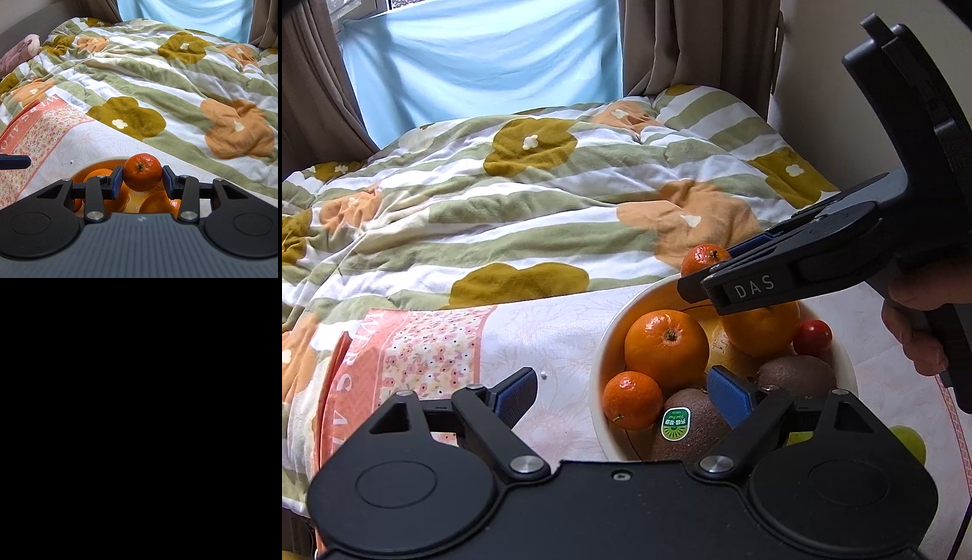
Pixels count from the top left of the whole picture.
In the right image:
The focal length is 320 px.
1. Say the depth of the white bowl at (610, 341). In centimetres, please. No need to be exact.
22 centimetres.
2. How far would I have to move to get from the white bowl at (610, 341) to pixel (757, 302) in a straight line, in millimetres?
Around 123 millimetres, point to point.
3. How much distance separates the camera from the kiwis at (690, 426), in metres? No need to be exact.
Depth: 0.17 metres.
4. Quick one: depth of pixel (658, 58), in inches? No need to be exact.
33 inches, roughly.
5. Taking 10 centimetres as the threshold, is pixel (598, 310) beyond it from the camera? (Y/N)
Y
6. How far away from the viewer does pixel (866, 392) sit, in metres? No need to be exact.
It's roughly 0.22 metres from the lens.
